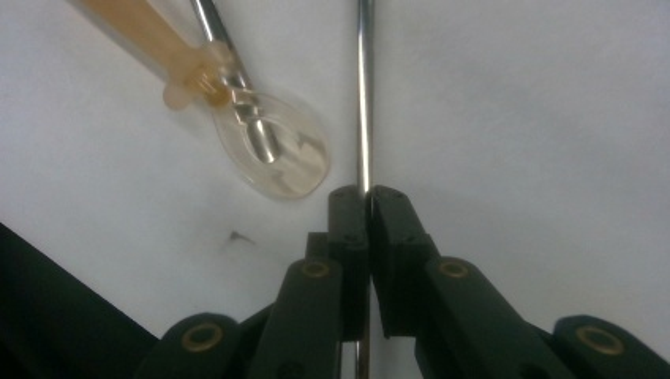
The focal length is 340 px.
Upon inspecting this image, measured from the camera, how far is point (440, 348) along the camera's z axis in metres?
0.06

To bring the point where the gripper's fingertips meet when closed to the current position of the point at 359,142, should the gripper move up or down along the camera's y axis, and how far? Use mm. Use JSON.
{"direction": "up", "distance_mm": 23}

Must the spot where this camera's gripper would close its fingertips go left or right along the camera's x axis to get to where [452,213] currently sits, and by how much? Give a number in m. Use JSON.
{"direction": "right", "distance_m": 0.031}

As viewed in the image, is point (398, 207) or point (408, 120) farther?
point (408, 120)

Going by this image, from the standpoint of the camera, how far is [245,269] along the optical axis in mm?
120

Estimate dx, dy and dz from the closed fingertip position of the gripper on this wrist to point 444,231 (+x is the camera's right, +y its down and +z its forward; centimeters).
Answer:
(2.9, 0.8, 0.5)

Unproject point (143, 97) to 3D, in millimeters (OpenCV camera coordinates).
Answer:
(-71, -34, 126)

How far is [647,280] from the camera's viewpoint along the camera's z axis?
0.11m

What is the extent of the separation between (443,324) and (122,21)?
133 millimetres

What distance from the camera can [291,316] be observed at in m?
0.06

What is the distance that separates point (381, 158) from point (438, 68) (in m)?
0.04

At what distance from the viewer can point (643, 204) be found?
0.11 metres

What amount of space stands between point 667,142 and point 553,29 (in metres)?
0.05

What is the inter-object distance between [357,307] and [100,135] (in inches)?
4.48

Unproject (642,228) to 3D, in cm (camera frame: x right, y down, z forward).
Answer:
(10.2, 1.3, 11.3)

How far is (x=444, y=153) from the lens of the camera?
0.12 metres

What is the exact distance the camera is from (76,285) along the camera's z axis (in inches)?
4.85

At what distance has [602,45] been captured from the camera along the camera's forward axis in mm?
118

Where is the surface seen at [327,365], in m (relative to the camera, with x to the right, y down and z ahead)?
(-0.001, 0.024, 0.047)

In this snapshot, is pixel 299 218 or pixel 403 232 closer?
pixel 403 232

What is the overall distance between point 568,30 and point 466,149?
55 millimetres

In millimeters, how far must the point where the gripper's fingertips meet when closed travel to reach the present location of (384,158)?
21

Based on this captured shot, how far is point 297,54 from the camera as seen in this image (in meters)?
0.12

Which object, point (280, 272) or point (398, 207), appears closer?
point (398, 207)
